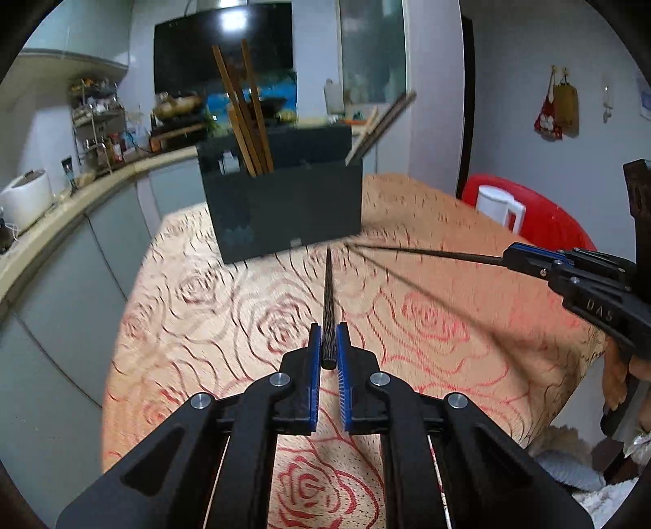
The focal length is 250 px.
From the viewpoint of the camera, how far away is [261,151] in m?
0.256

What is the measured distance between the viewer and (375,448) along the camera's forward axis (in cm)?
13.9

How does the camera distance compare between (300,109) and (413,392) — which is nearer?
(413,392)

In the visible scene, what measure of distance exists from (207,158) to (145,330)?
0.209m

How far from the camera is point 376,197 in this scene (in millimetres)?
515

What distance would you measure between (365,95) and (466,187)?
76.3 cm

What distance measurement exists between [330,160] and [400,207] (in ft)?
0.636

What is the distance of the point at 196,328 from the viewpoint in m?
0.235

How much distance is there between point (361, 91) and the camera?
114.7cm

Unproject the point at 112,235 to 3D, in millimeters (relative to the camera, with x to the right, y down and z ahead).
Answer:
(-770, -125, 660)

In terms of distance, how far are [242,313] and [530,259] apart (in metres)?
0.268

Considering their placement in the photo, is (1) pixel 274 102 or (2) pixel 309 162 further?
(1) pixel 274 102

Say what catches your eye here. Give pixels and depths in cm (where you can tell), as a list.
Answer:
- dark chopstick [329,285]
- rose-patterned cloth [203,309]: 25.7 cm
- black utensil holder [285,211]: 31.3 cm
- kitchen counter [81,195]
- white rice cooker [26,199]

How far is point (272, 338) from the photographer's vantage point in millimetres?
225

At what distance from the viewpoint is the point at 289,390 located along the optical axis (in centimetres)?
7.5

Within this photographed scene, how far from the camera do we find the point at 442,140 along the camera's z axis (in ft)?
2.994

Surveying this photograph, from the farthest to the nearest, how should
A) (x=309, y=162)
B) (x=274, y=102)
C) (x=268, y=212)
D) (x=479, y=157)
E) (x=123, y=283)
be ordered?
(x=479, y=157), (x=274, y=102), (x=123, y=283), (x=309, y=162), (x=268, y=212)

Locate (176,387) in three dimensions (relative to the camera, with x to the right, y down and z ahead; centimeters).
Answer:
(-13.1, 10.3, 17.6)
